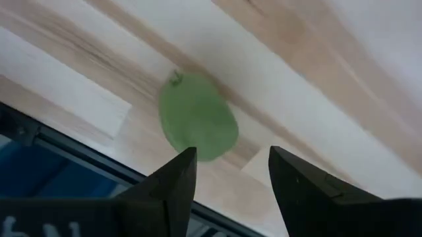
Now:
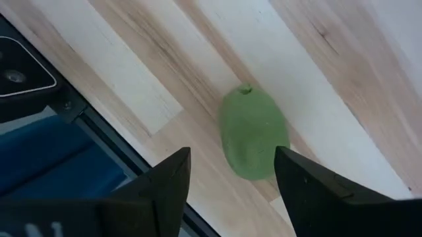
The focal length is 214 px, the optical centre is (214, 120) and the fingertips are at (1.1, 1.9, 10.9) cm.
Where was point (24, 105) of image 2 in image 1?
out of view
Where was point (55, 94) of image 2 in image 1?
[1, 123]
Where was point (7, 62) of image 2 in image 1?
out of view
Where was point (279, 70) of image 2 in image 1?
[210, 44]
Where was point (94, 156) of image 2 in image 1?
[77, 171]
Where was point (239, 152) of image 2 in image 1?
[183, 139]
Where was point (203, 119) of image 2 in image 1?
[154, 110]
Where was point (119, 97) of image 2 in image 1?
[68, 110]
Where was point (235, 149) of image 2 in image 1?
[179, 137]
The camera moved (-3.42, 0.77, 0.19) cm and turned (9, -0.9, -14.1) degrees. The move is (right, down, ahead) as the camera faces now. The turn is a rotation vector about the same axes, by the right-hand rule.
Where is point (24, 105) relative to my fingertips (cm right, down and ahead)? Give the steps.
Same point in image 1: out of view, so can't triangulate
Depth ≈ 13.9 cm
Right of the camera ≈ -12.6 cm
Down from the camera ≈ -1.0 cm
Offset = (right, down, depth) - fingertips = (-12.6, -1.0, 13.9) - (1.1, 1.9, 10.9) = (-13.7, -2.9, 3.0) cm
Between the fingers? no
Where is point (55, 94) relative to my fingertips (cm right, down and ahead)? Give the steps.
Same point in image 1: (1, 123)
Lens distortion: small
Corrected for the turn = (1, 123) rotated by (-9, 0.9, 14.1) degrees = (10, 105)
Parallax in x = 10 - 55 = -45 px
Pixels from centre = 10 - 214 = -204 px
Depth = (focal length × move right - pixels from centre × move ahead) / parallax = (214 × (-3.42) - (-204) × 0.19) / (-45) = (-731.88 - (-38.76)) / (-45) = -693.12 / (-45) = 15.4 cm
Right of the camera ≈ -11.7 cm
Down from the camera ≈ -1.9 cm
Offset = (right, down, depth) - fingertips = (-11.7, -1.9, 15.4) - (1.1, 1.9, 10.9) = (-12.8, -3.8, 4.5) cm
Between the fingers? no
